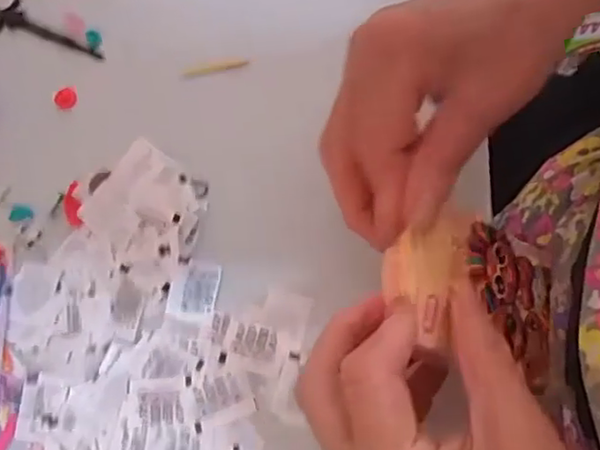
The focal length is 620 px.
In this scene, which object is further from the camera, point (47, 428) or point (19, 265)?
point (19, 265)

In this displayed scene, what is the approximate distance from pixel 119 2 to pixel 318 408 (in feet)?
0.92

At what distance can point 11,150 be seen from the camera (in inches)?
13.75

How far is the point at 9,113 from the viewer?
35.7cm

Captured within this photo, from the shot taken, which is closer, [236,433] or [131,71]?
[236,433]

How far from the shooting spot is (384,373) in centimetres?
21.0

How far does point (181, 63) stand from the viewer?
1.191ft

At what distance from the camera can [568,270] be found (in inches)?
11.11

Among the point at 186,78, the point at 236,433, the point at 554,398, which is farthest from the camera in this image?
the point at 186,78

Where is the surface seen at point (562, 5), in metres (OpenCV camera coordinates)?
(0.101, -0.084, 0.240)

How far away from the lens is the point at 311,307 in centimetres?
30.9

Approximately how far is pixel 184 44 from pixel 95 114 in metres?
0.07

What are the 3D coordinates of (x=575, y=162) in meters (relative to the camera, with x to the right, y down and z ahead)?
(0.144, -0.032, 0.326)

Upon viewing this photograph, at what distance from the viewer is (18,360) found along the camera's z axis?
12.26 inches

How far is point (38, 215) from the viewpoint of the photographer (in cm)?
33.6

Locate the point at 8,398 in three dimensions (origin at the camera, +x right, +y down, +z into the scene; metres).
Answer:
(-0.147, 0.087, 0.306)

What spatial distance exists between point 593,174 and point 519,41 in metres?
0.11

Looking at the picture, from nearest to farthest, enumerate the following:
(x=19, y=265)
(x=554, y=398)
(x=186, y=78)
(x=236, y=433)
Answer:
(x=554, y=398) → (x=236, y=433) → (x=19, y=265) → (x=186, y=78)

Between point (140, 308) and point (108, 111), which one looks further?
point (108, 111)

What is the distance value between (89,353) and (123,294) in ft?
0.11

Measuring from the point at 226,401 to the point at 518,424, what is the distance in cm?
14.2

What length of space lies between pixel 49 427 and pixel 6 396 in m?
0.03

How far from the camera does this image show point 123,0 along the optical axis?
1.239 feet
